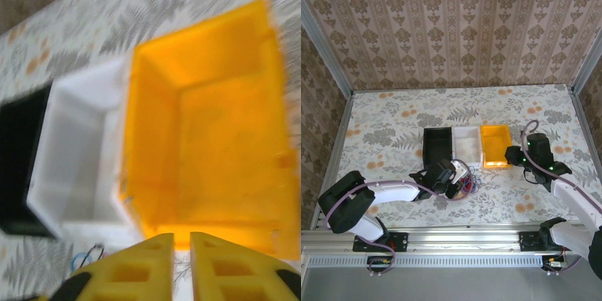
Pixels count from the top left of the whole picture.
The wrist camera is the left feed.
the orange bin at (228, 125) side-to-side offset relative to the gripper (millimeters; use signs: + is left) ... -48
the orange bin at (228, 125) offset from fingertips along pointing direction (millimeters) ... 160
